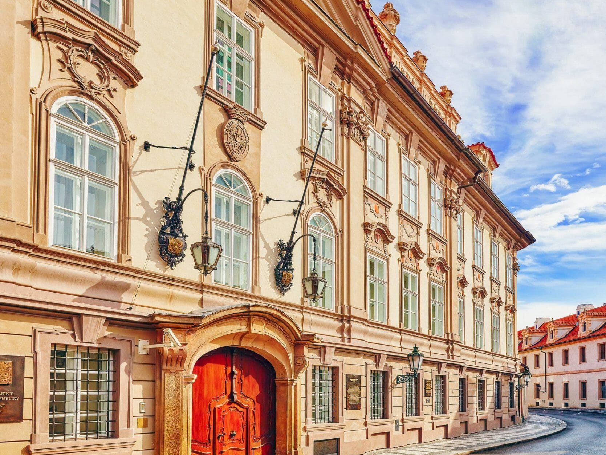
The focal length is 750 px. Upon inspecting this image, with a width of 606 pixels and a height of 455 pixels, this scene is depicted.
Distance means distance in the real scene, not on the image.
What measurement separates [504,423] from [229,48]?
87.7 feet

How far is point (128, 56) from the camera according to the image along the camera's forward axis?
12.9 metres

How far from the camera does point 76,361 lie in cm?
1147

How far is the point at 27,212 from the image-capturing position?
417 inches

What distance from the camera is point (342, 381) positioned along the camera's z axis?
1925 cm

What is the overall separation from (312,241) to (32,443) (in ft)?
31.9

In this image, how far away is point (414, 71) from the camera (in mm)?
29414

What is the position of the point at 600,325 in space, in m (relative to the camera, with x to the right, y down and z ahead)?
(27.03, 8.92, 68.87)

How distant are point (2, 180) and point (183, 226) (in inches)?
167

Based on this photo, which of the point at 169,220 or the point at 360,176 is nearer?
the point at 169,220

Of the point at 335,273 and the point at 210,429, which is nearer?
the point at 210,429

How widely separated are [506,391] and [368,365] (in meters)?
19.0

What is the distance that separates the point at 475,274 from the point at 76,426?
2436 cm

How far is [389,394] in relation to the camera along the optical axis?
73.3 ft

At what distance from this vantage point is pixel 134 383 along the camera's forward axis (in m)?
12.5

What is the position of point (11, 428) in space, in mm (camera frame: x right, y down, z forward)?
(-3905, 2687, 10027)

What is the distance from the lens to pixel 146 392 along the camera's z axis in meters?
12.7

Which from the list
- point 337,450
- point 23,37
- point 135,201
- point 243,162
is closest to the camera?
point 23,37

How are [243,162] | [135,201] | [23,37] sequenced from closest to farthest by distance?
[23,37]
[135,201]
[243,162]

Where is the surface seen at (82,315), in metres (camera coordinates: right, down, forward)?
(-3.34, 1.34, 11.36)

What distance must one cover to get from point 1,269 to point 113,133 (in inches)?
131

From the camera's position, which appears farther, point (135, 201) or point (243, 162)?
point (243, 162)

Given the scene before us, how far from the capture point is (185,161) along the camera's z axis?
557 inches
